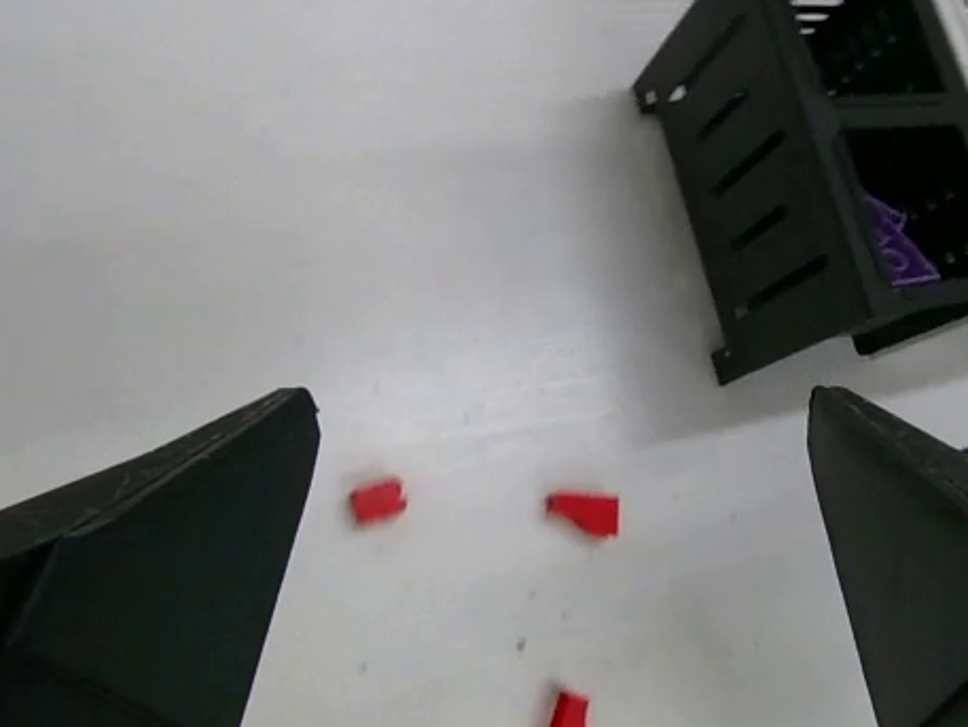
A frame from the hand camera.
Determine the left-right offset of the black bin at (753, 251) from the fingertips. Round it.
About 9 cm to the right, I think.
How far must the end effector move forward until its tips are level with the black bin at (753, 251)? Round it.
Around 20 cm to go.
